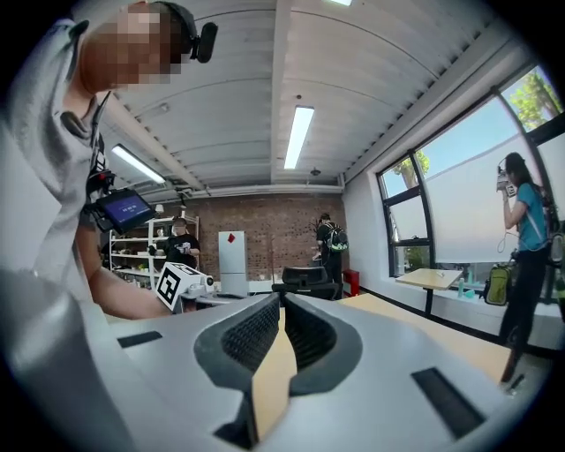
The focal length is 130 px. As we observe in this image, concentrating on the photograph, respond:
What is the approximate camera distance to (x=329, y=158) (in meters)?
2.392

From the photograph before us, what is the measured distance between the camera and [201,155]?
2.085m

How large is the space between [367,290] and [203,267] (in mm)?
3762

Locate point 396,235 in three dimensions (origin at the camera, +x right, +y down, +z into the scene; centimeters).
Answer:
(212.0, 11.1, 204.0)

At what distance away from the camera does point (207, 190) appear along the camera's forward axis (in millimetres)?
2817

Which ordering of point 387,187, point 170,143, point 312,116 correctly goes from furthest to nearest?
point 387,187 → point 170,143 → point 312,116

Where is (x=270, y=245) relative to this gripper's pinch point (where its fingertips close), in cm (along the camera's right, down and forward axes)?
(-27.3, 33.7, 299.4)

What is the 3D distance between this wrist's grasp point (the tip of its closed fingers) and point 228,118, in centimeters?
216.2

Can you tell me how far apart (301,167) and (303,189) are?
49.9 cm

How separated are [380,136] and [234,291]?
3922 mm

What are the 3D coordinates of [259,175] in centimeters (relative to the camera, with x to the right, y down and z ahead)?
(-54.6, -126.0, 296.3)

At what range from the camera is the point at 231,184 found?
316.6 cm

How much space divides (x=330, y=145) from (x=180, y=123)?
237.4 cm

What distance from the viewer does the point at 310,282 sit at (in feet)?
3.047

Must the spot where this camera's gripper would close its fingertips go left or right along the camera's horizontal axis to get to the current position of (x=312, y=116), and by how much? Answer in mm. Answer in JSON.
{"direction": "right", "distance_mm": 324}

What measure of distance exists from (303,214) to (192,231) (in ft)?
9.090

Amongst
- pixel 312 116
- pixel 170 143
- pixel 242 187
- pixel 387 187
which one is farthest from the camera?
pixel 242 187

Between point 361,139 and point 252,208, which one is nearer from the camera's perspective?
point 361,139

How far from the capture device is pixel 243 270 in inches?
100.31

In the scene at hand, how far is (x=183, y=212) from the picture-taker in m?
2.428

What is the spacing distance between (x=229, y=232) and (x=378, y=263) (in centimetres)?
297.1

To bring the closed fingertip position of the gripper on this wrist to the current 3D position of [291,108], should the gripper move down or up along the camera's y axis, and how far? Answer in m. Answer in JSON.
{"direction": "up", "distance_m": 1.581}

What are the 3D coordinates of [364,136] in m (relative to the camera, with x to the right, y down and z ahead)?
(1.339, -1.527, 1.735)

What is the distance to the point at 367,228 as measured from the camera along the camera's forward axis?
2.454 meters

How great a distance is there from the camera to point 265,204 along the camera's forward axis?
3168mm

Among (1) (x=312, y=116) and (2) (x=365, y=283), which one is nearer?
(1) (x=312, y=116)

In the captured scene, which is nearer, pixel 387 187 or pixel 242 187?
pixel 387 187
